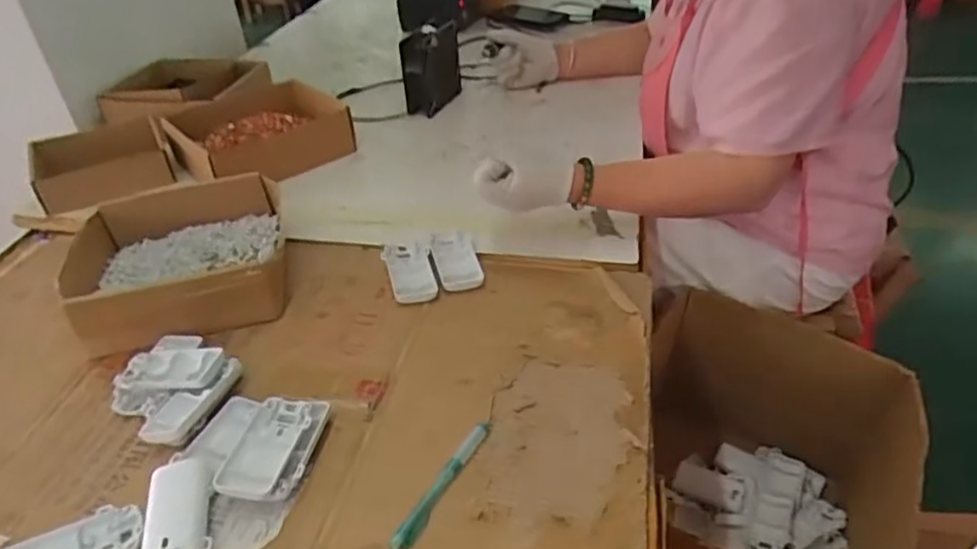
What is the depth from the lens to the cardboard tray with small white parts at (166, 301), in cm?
73.7
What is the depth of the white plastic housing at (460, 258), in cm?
75.8
